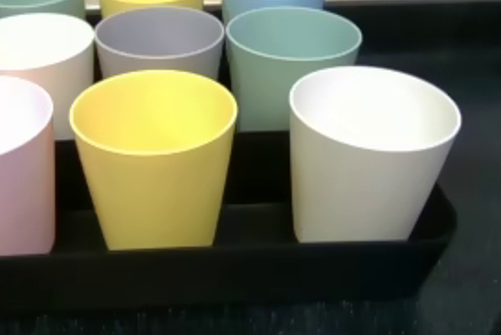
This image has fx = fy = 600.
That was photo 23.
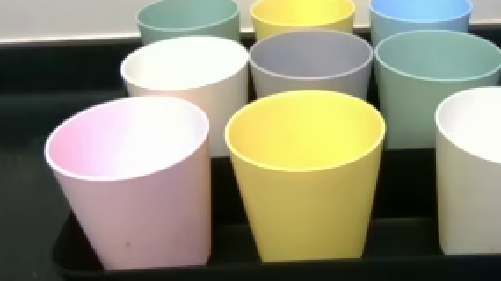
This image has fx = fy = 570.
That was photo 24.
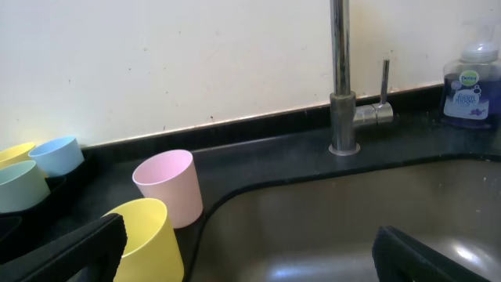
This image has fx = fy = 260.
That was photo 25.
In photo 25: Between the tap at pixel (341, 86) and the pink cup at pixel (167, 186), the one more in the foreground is the pink cup.
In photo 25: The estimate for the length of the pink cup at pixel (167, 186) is 10 centimeters.
